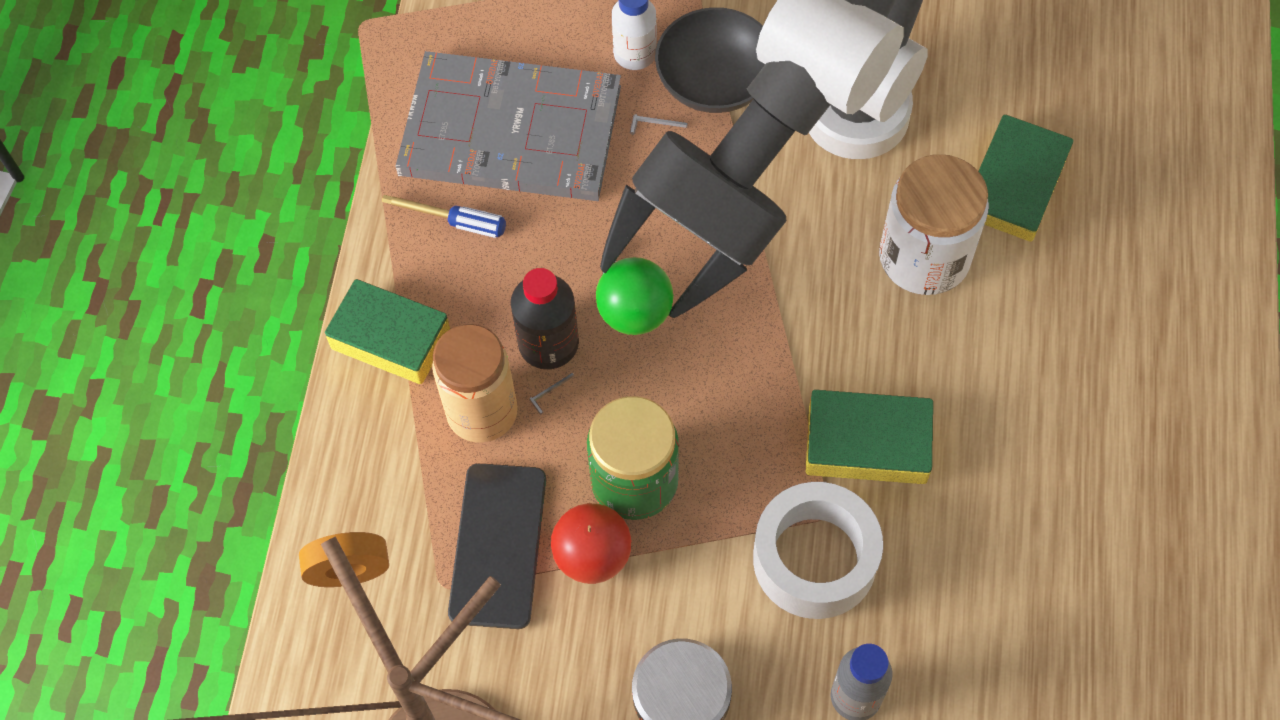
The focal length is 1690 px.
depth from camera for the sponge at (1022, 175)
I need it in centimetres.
166
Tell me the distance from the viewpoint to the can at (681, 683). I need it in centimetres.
144
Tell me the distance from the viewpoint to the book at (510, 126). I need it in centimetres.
170
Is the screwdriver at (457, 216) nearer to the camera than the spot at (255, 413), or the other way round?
screwdriver at (457, 216)
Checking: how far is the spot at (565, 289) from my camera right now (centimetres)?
153
